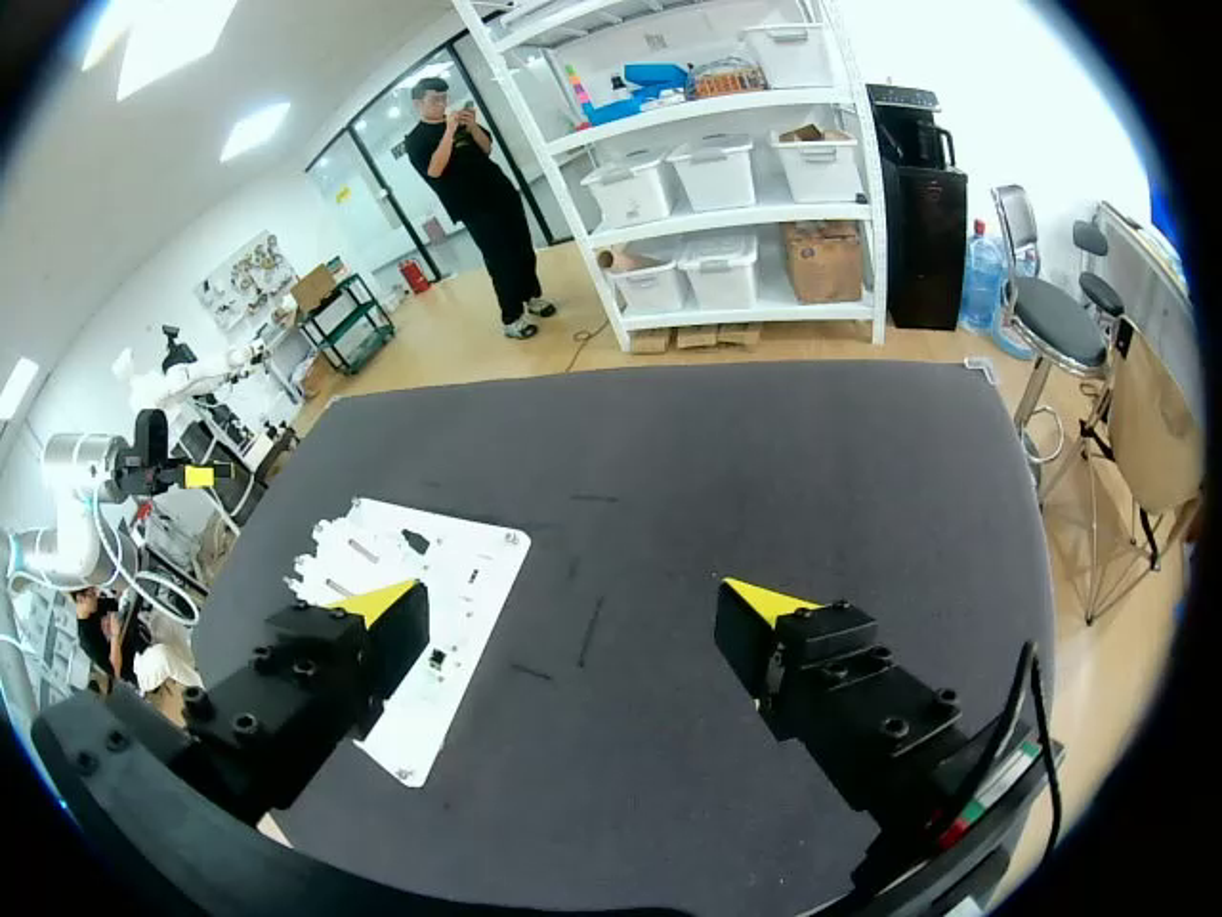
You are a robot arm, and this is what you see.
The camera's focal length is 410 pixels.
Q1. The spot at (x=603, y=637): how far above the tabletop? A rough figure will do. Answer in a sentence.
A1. It's 0 cm up.

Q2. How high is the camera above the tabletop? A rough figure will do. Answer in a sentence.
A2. The camera is at 28 cm.

